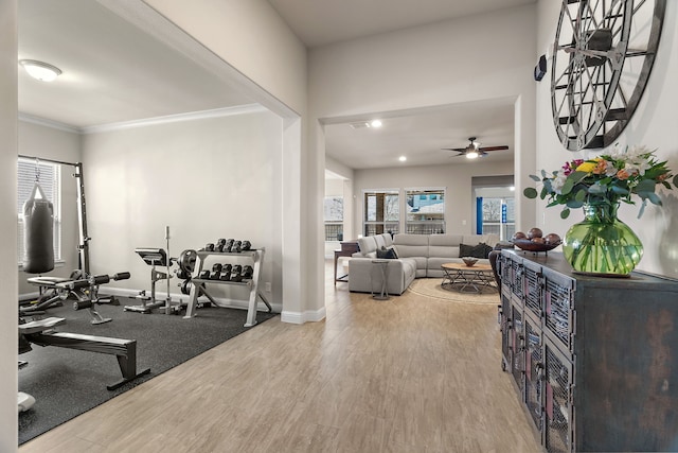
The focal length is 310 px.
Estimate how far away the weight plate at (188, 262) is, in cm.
432.0
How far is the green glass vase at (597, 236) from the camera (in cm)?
120.7
